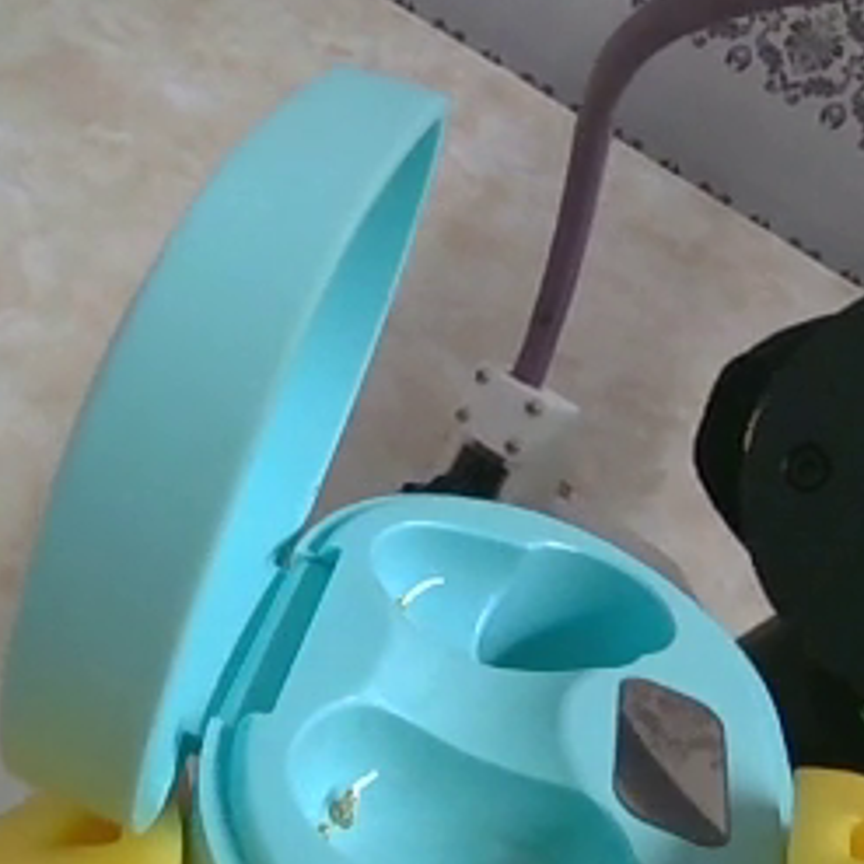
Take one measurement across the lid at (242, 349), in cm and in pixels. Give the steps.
Actual size ≈ 4.8 cm
Edges: (51, 788), (364, 73)
Apparent size = √((364 - 51)² + (788 - 73)²) = 781 px
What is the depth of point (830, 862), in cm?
7.7
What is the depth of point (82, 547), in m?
0.071
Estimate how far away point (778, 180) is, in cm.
76.6
